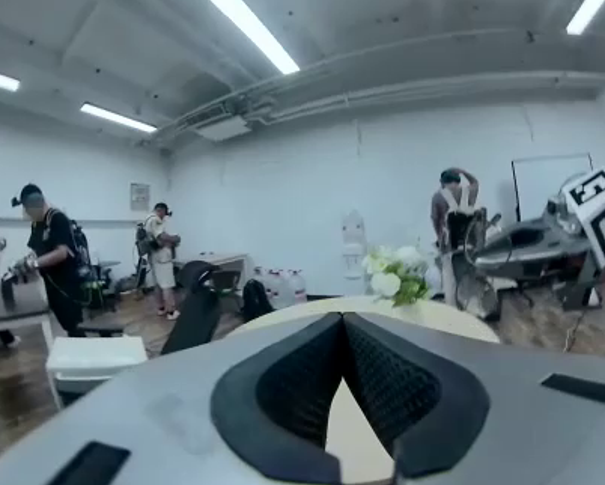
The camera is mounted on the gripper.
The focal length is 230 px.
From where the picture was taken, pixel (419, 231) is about 2.64 m away.
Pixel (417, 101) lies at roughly 2.45 m from the camera.
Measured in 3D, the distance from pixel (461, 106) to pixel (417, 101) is 0.61 m.
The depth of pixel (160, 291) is 3.11 m.
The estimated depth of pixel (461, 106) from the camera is 2.21 m.
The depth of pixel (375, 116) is 2.72 m.
